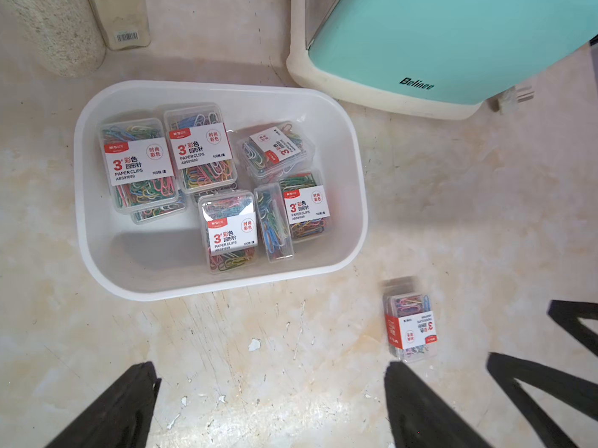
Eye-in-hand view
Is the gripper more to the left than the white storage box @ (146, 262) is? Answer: Nope
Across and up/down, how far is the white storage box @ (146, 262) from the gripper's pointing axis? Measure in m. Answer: Left: 0.110 meters / down: 0.066 meters
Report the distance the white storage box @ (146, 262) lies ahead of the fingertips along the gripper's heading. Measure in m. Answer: 0.161 meters
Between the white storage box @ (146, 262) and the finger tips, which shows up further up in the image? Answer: The white storage box @ (146, 262)
